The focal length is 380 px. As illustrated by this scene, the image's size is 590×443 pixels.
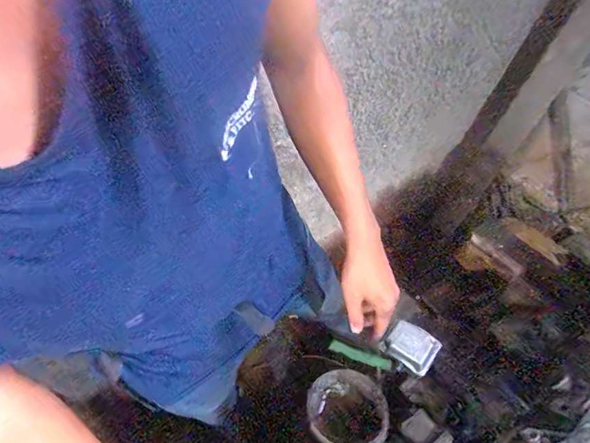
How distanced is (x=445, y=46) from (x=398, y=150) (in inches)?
14.25

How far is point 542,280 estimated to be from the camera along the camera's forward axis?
71.2 centimetres

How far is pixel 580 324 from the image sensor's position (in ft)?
2.012

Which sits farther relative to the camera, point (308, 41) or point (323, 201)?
point (323, 201)

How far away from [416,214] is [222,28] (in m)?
0.768

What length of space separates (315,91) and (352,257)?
200mm

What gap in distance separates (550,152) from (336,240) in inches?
48.29

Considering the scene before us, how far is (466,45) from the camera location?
1073 millimetres

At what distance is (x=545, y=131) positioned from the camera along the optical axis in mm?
1495

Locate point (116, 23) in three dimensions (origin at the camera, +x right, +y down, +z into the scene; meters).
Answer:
(-0.094, -0.104, 0.202)

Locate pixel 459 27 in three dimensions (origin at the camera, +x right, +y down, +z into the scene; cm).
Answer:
(42.9, -50.5, 100.3)

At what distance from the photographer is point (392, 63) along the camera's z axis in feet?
3.136

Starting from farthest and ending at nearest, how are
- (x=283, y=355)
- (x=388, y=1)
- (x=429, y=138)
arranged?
(x=429, y=138), (x=388, y=1), (x=283, y=355)

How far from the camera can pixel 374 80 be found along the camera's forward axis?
97.2 centimetres

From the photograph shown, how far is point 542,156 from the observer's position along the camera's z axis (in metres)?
1.523

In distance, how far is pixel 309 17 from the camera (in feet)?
1.189

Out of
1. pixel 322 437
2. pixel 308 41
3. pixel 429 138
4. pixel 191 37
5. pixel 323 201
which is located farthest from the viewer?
pixel 429 138

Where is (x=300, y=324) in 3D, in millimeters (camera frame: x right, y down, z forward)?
(9, 173, 642)

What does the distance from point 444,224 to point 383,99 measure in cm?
38.5

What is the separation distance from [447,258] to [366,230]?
19.04 inches

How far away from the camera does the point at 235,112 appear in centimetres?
24.1

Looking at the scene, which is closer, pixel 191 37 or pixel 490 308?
pixel 191 37

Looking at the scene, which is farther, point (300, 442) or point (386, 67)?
point (386, 67)
